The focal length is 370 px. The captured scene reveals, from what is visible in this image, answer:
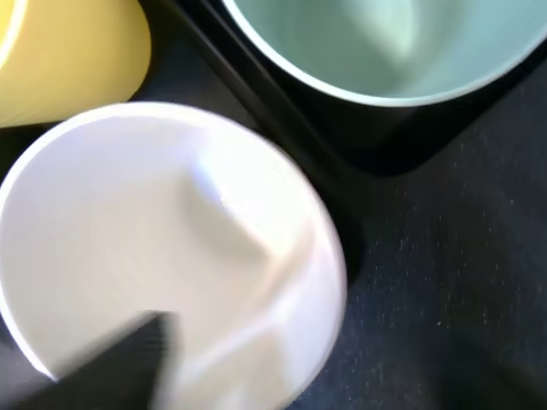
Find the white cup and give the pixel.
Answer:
(165, 251)

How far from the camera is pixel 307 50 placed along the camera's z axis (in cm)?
15.6

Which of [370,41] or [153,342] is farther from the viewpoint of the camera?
[370,41]

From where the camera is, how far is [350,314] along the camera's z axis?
0.181 meters

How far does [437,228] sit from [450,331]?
55mm

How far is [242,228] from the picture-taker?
157 millimetres

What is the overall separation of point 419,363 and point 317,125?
0.429ft

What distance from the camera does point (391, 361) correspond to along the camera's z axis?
18.5cm

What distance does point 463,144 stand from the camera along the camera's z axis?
0.160 meters

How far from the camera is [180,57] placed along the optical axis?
160 millimetres

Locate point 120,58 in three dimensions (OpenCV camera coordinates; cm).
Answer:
(-5.5, -5.3, 13.8)

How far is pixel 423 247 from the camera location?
0.171 metres

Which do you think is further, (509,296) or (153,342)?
(509,296)

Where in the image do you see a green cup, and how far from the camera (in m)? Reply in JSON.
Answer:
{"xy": [393, 46], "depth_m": 0.154}

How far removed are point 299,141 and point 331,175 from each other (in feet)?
0.068

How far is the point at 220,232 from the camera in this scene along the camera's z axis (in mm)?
154

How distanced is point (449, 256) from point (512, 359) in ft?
0.222

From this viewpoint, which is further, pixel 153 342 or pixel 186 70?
pixel 186 70

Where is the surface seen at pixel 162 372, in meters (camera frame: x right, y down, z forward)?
(-0.028, 0.043, 0.097)
